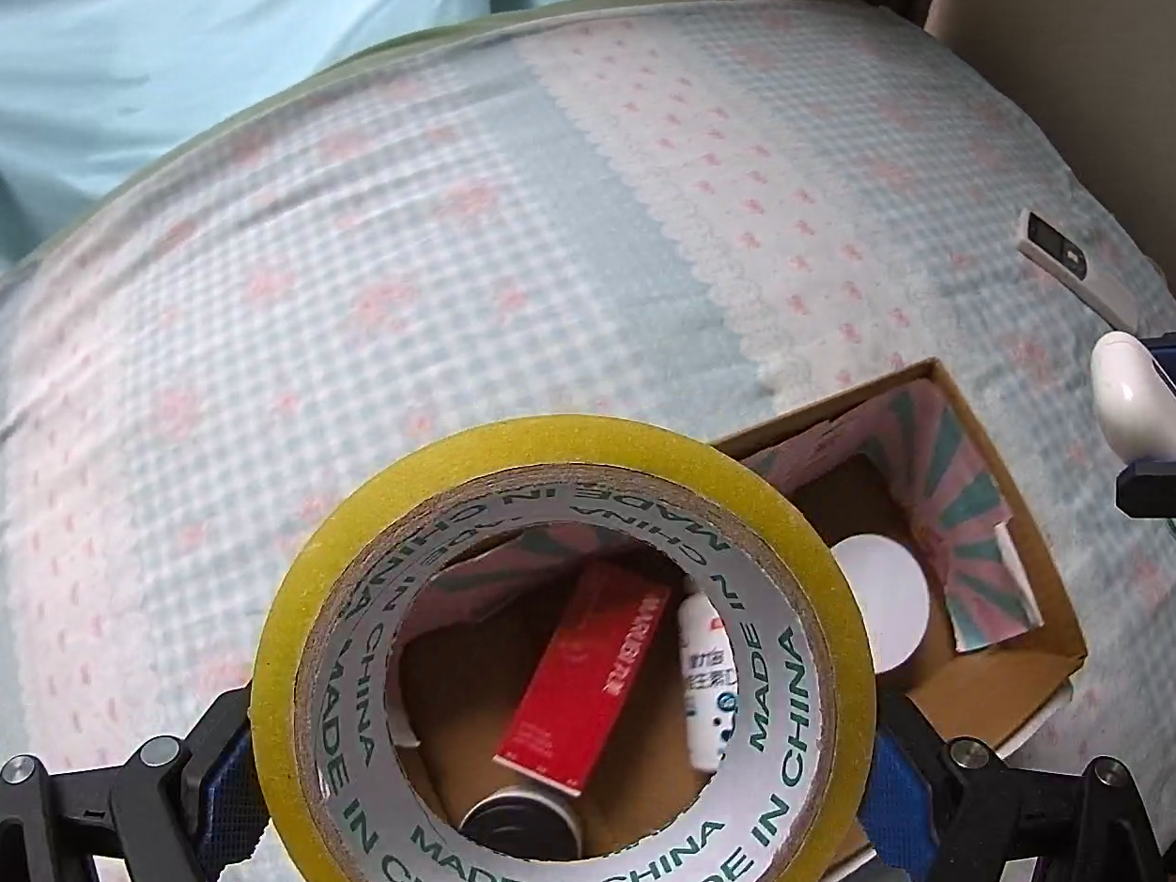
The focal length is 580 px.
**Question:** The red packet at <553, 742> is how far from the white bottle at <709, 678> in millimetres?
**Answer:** roughly 77 mm

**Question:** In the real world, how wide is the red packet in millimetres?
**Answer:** roughly 42 mm

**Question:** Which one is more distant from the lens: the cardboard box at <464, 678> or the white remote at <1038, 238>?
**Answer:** the white remote

